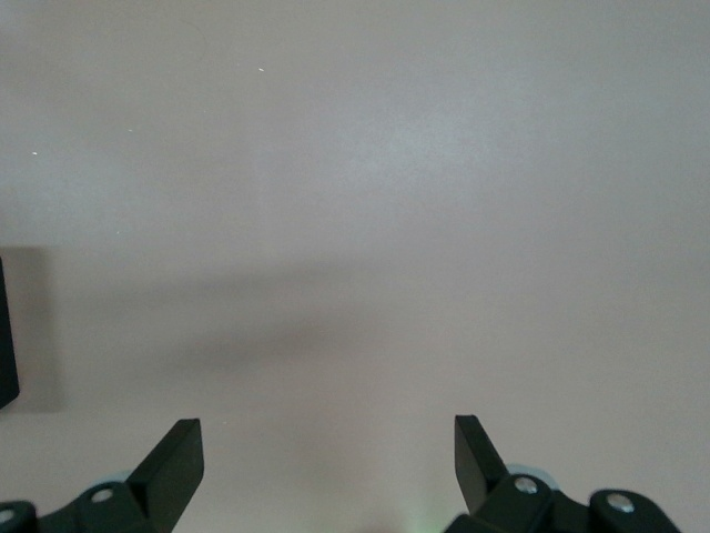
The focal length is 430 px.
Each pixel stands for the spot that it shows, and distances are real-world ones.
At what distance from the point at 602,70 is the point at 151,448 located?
2.795 ft

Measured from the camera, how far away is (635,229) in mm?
607

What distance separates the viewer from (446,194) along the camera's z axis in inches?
23.61

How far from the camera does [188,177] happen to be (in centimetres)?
59.5

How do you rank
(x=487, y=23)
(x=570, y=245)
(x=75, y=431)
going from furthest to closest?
1. (x=75, y=431)
2. (x=570, y=245)
3. (x=487, y=23)

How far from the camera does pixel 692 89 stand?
0.578 m

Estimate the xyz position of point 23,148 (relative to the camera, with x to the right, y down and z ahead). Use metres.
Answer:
(-0.461, -0.166, 0.587)

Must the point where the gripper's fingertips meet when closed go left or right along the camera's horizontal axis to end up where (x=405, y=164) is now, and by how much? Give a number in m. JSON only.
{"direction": "right", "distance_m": 0.077}

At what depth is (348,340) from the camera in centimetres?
63.1

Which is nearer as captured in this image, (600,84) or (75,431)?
(600,84)

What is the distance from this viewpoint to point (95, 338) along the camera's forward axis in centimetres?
63.0

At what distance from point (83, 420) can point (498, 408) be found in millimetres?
633

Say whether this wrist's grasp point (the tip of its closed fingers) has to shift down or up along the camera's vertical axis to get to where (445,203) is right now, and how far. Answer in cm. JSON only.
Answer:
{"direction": "up", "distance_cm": 15.0}

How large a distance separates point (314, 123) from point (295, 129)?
2.7cm

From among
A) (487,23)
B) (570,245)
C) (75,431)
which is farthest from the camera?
(75,431)

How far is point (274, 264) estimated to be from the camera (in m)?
0.614

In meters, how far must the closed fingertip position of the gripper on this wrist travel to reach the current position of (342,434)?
0.528

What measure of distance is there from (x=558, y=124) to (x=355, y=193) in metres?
0.294

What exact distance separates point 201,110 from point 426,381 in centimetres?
50.1

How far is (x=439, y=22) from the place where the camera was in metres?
0.564

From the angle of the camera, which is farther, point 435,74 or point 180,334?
point 180,334

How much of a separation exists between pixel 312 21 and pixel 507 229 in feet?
1.268

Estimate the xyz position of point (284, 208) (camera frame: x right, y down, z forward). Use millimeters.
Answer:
(-103, -84, 602)

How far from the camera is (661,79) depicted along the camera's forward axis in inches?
22.66

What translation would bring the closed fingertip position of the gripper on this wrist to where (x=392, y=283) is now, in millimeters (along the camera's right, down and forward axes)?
(60, -38, 455)

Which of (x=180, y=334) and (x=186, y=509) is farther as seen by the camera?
(x=186, y=509)

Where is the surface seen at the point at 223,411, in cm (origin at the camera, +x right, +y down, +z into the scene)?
(-20.4, 21.7, 64.8)
